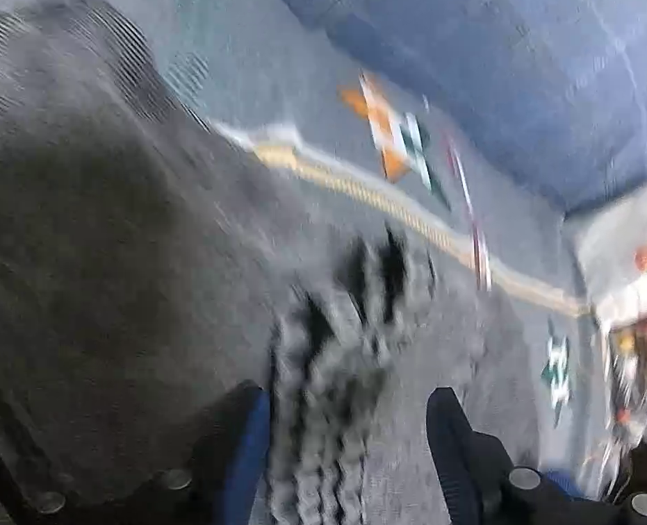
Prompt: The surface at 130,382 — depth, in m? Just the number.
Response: 0.097

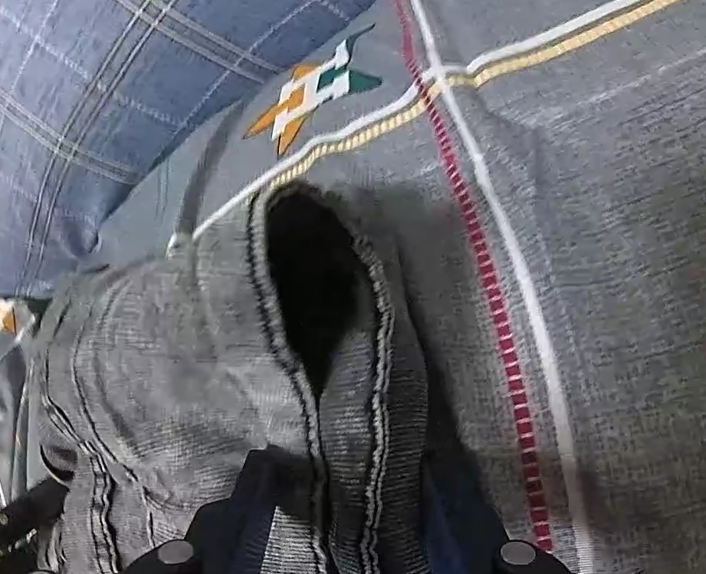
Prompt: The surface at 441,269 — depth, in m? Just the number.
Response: 0.153

